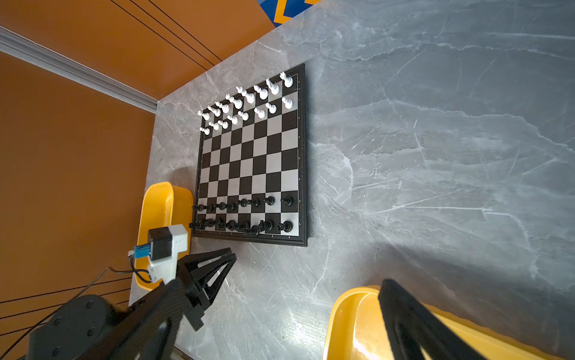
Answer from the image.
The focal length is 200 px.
distance camera pixel (143, 253)
Give it in centimeters. Return JSON.
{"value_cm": 26.2}
Check if pixel (187, 294) is closer to camera than pixel (235, 132). Return JSON.
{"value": true}
how far away is pixel (68, 279) from the camera in this shot
Give it in centimeters. Return JSON.
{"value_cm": 60.8}
How far off is pixel (479, 206) from whoever took this picture? Give it in centimeters. Return JSON.
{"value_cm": 23.5}
What is the Euclidean distance between pixel (143, 253) and pixel (235, 132)? Give it in centimeters. Return JSON.
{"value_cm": 28.8}
At what distance from the camera does pixel (266, 228) appear? Give it in centimeters. Return JSON.
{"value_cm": 36.5}
